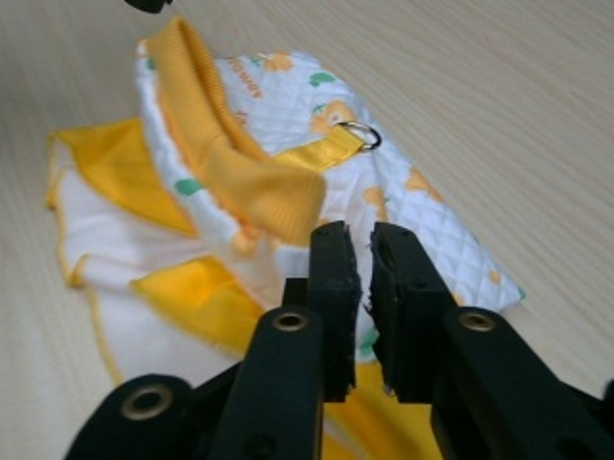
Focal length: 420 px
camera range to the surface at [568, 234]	8.8 inches.
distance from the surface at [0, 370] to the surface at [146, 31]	9.7 inches.
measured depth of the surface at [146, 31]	12.4 inches.
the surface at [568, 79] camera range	11.8 inches.
